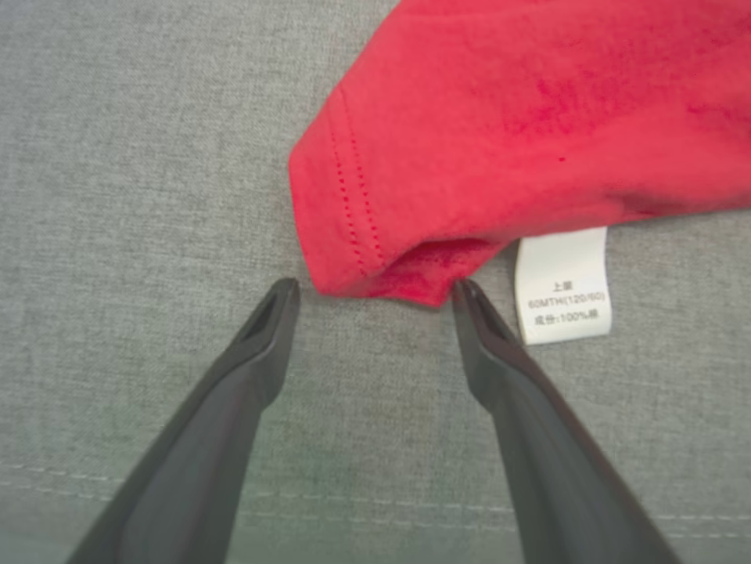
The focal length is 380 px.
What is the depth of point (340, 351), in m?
0.10
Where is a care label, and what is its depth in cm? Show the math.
Location: (562, 286)
Edges: (559, 234), (565, 340)
Size in pixels = √((565 − 559)² + (340 − 234)²) = 106 px
Actual size ≈ 3.0 cm
Distance from the camera = focal length × actual size ÷ size in pixels = 380 × 3.0 ÷ 106 = 10.8 cm
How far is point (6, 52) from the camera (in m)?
0.12
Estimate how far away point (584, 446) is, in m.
0.06
